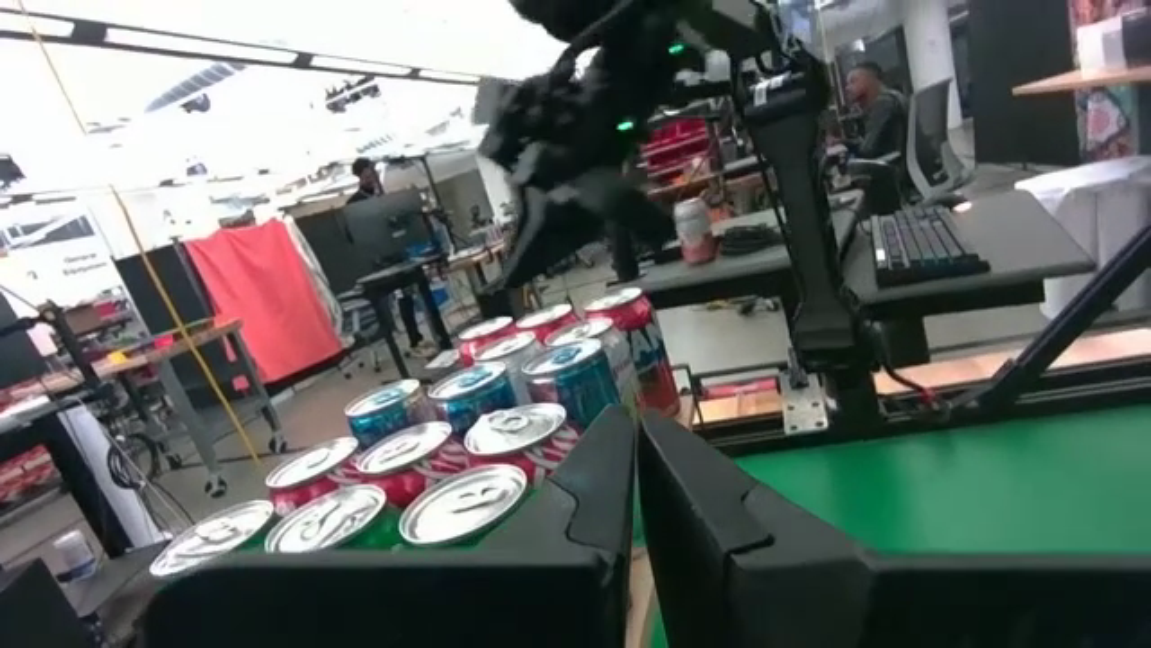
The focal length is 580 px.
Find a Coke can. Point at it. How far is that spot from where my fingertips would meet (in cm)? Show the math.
Where the fingertips would meet: at (634, 431), depth ~ 11.0 cm
Coke can: at (624, 306), depth ~ 51.1 cm
Forward = object depth - fingertip depth = 51.1 - 11.0 = 40.1 cm
Right of the fingertips ~ 2.9 cm
Down from the fingertips ~ -3.9 cm
Total distance = sqrt(forward**2 + right**2 + down**2) = sqrt(40.1**2 + 2.9**2 + (-3.9)**2) = 40.4 cm
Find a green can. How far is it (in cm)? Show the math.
Pixel: (470, 503)
Opposite edges: (403, 541), (526, 480)
Span in the image = sqrt((526 - 403)**2 + (541 - 480)**2) = 137 px
Real span ~ 5.3 cm
Distance = focal length * real span / span in the image = 580 * 5.3 / 137 = 22.4 cm
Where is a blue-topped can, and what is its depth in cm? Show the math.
Pixel: (473, 393)
Opposite edges: (439, 417), (508, 374)
Span in the image = sqrt((508 - 439)**2 + (417 - 374)**2) = 81 px
Real span ~ 4.8 cm
Distance = focal length * real span / span in the image = 580 * 4.8 / 81 = 34.4 cm
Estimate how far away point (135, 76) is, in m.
4.240
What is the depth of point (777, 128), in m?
0.593
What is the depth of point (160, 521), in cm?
298.7
